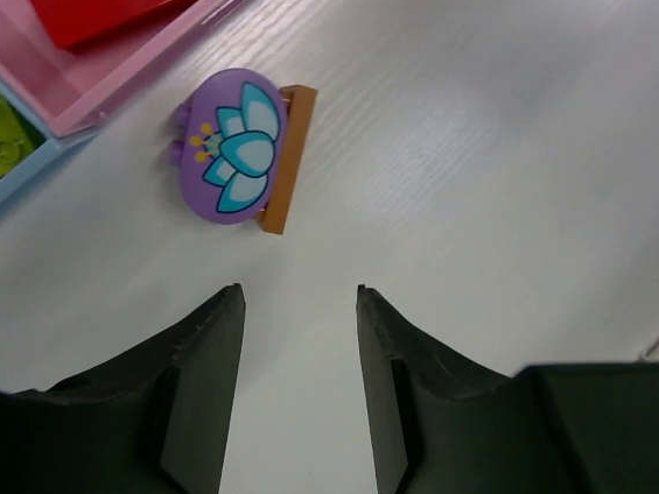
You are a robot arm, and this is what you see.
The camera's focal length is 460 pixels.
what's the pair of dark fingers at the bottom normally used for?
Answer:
gripping and picking things up
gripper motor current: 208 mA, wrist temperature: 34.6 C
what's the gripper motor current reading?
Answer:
208 mA
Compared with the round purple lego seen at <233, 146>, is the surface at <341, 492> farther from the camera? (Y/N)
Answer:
Y.
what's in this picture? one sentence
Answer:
An open dark gripper over a pale table with a flower-printed purple toy brick, a brown piece, and pink and blue containers at the upper left.
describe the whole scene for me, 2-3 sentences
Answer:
A purple rounded toy brick with a blue flower print lies on a pale tabletop, next to a thin brown piece. Parts of a pink container with something red in it and a blue container with something green in it show at the upper left. Two dark gripper fingers reach in from the bottom, open and empty.
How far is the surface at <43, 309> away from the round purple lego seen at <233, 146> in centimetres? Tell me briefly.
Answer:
They're about 11.8 centimeters apart.
